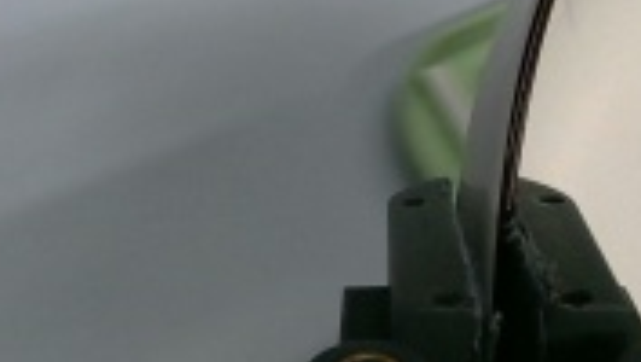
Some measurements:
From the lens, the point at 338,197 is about 23.2 centimeters away.
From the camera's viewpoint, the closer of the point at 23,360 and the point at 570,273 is the point at 570,273.
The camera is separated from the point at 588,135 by 13.9 centimeters.
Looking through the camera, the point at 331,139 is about 23.8 centimeters away.
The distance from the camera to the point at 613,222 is 14.3 centimeters.
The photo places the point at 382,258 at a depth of 22.8 centimeters.
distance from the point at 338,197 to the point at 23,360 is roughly 9.3 centimeters
